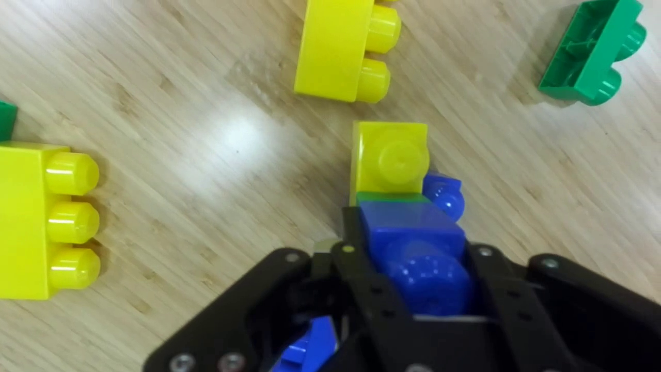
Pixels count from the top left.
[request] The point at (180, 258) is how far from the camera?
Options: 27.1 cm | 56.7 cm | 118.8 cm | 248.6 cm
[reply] 27.1 cm
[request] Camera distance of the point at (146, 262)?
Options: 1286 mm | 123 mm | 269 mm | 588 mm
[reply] 269 mm
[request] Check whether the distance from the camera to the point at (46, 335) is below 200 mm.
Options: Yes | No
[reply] No
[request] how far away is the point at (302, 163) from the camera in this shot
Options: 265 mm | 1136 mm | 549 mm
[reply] 265 mm
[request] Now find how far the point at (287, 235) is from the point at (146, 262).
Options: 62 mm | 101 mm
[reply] 101 mm
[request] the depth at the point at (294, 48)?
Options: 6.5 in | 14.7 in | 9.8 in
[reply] 9.8 in
